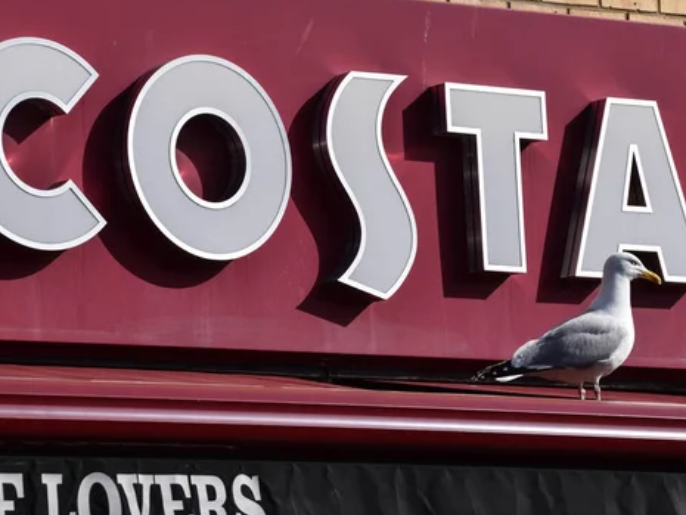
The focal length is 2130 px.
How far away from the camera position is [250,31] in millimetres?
8227

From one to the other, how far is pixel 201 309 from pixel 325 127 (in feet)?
2.81

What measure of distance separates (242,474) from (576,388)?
1900 mm

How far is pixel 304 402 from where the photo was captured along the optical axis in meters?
7.20

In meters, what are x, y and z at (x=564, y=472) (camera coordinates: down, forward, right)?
(0.79, 7.84, 0.82)

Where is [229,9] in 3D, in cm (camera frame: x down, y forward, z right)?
(-96, 820, -44)

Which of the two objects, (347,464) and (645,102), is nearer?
(347,464)

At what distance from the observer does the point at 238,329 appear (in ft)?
26.1

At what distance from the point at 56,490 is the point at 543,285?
8.05 ft

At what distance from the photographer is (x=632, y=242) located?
8584 mm

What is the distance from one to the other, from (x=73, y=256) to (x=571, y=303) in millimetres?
2111

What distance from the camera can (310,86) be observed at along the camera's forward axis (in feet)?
27.1

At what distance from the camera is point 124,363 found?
25.9ft

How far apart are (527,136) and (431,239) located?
0.59 meters

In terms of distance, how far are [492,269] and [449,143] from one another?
1.80 feet

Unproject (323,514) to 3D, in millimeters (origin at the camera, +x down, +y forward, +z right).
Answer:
(885, 7338, -66)

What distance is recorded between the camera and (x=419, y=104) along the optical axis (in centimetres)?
847

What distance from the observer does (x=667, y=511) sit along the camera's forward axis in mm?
7993

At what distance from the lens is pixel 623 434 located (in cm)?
773
